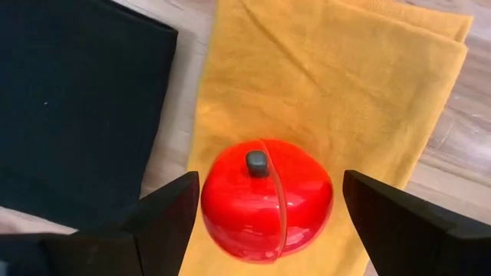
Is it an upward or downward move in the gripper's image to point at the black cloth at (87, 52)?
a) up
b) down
a
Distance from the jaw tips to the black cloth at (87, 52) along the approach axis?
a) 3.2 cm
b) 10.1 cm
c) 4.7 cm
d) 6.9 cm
a
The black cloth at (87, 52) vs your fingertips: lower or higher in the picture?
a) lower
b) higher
b
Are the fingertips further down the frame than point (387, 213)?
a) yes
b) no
b
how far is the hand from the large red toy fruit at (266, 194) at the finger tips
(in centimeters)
1.5 cm
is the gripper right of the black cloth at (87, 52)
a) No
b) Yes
b
